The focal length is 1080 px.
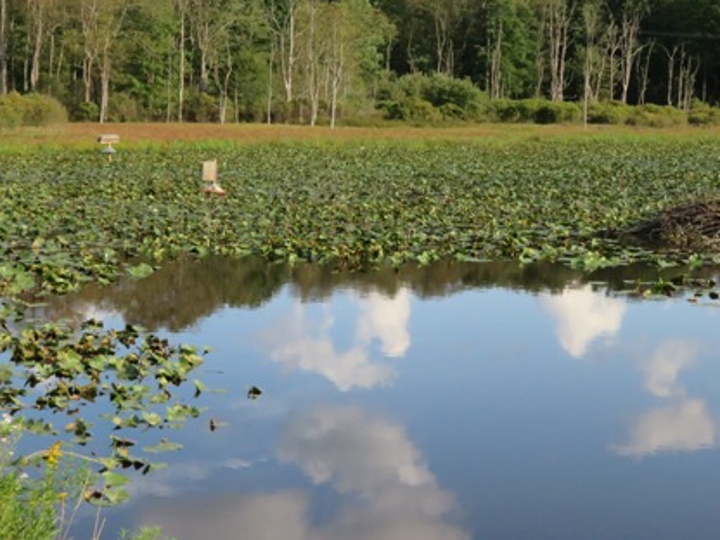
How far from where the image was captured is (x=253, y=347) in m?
9.90

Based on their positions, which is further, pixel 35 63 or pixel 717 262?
pixel 35 63

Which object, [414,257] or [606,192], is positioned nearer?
[414,257]

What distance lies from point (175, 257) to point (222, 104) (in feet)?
118

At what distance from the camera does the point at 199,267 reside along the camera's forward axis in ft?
44.5

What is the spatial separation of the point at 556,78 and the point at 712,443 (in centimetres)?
6221

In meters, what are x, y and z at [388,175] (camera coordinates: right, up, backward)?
(0.67, 2.24, -25.39)

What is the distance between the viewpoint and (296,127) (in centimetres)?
4474

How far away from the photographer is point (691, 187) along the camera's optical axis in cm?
2291

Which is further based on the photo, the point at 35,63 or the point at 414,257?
the point at 35,63

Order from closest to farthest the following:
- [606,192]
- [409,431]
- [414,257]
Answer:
[409,431] → [414,257] → [606,192]

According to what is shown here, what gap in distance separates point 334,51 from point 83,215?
1480 inches

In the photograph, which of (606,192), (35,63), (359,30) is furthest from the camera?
(359,30)

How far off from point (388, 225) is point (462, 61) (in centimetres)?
5793

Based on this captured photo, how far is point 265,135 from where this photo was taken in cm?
3848

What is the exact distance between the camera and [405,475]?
672 centimetres

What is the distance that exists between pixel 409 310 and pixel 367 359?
2.16 meters

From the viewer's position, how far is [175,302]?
11506 mm

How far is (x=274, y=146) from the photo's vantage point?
3527cm

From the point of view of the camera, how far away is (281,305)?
1169cm

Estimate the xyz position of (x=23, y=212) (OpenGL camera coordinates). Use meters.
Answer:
(-5.38, 0.92, -16.89)

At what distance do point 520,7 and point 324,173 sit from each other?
158 feet

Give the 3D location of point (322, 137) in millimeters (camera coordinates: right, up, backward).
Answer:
(-1349, 4782, -38577)
